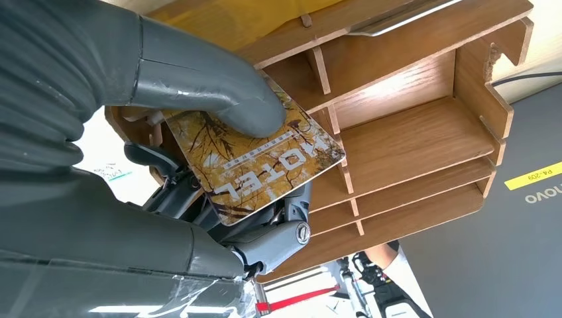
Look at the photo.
What is the direct line distance between the surface at (427, 218) and the surface at (402, 230)? (Unit: cm)
Answer: Straight line: 2.4 cm.
Quick one: the surface at (427, 218) nearer the lens than the surface at (193, 28)? Answer yes or no.
Answer: No
Please estimate how far the surface at (265, 27) lies from the surface at (221, 40). (Unit: cm)
Answer: I get 3.0 cm.
Tell me if the surface at (222, 16) is farther away than the surface at (435, 211). Answer yes or no.
Answer: No
Depth to the surface at (221, 40), please. (Unit: cm)
Answer: 18.7 cm.
